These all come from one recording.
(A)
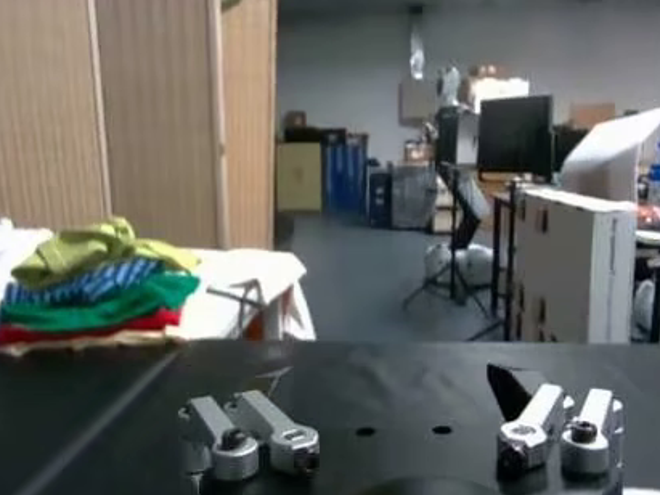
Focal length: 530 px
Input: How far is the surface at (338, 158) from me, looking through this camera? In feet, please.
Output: 24.9
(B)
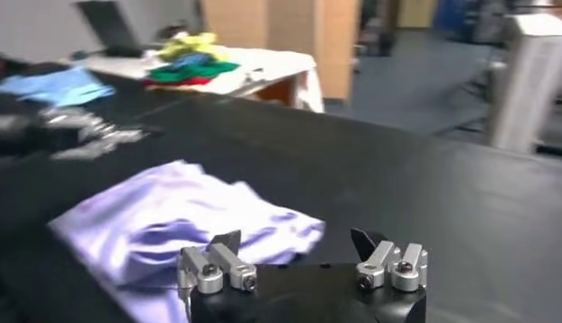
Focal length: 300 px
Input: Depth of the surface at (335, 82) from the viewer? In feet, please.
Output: 8.8
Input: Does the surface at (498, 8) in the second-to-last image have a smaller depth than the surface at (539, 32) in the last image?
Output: nope
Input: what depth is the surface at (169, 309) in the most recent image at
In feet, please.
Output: 0.9
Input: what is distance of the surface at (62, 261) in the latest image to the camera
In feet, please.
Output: 1.1
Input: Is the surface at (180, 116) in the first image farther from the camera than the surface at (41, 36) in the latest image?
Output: nope
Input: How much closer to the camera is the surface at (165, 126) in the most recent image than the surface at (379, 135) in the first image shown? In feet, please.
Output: 21.8
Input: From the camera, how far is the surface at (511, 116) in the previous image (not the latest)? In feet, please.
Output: 7.1
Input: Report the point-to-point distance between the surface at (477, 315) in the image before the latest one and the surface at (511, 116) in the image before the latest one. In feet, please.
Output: 4.6
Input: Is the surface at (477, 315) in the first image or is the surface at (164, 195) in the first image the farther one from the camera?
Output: surface at (477, 315) in the first image
